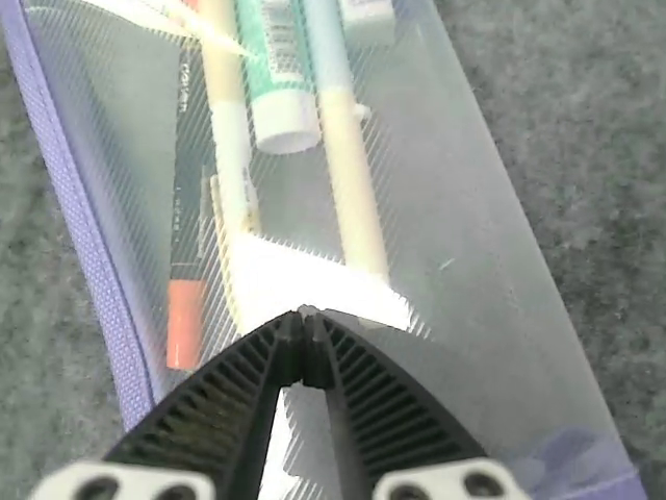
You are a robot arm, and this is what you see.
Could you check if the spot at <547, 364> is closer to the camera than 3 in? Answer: No.
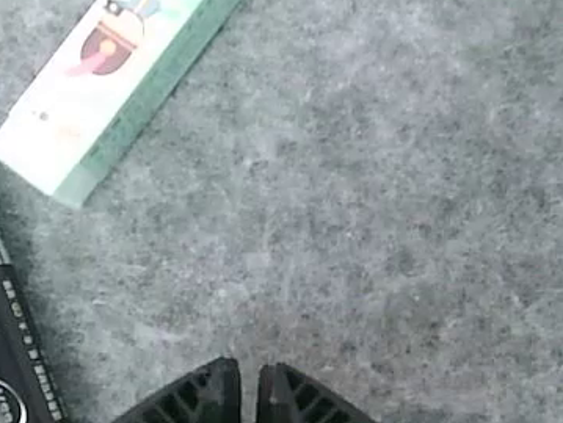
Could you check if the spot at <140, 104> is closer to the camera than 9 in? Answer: Yes.
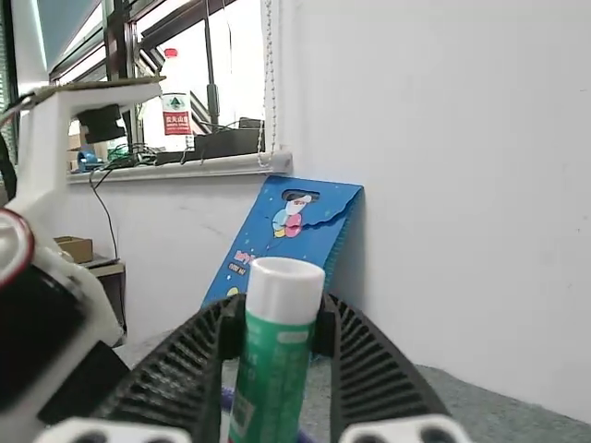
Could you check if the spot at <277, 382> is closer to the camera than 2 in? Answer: No.
